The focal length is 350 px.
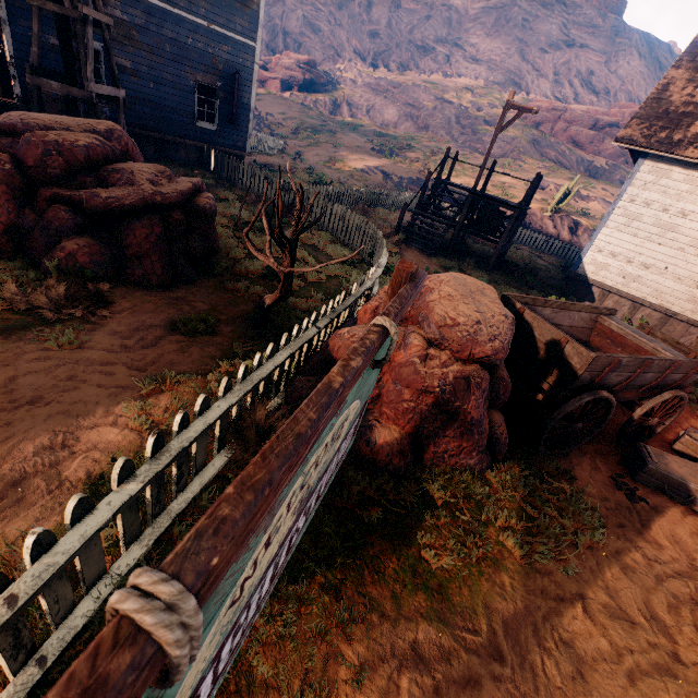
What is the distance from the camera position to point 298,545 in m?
2.94

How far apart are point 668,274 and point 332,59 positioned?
62916 mm

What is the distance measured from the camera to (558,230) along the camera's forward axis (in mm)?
23828

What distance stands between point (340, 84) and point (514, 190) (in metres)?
36.2

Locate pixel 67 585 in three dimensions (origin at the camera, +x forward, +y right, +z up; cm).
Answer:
(201, -163, -136)

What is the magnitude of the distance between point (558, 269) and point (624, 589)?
1765 centimetres

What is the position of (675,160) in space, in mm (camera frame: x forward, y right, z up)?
(10422, 9754, 5618)

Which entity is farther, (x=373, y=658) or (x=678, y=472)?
(x=678, y=472)

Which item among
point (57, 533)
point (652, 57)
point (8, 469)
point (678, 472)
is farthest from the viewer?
point (652, 57)

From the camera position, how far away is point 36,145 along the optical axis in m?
5.10

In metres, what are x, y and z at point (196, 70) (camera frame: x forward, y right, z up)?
(13.72, -5.98, 10.95)

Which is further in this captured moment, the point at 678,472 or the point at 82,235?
the point at 82,235

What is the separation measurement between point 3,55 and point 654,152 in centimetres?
2127

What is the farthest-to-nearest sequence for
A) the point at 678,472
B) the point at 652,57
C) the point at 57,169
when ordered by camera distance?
the point at 652,57 > the point at 57,169 > the point at 678,472

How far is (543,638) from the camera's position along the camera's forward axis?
9.24ft

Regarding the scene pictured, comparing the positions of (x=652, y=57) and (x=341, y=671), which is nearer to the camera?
(x=341, y=671)

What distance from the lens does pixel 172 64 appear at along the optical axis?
13.2 m

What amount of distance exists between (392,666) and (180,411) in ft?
7.54

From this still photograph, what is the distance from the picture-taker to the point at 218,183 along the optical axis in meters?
14.6

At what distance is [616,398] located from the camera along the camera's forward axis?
496 cm

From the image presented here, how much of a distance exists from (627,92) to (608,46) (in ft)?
32.3

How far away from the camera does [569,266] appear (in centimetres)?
1822

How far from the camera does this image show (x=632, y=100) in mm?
54344
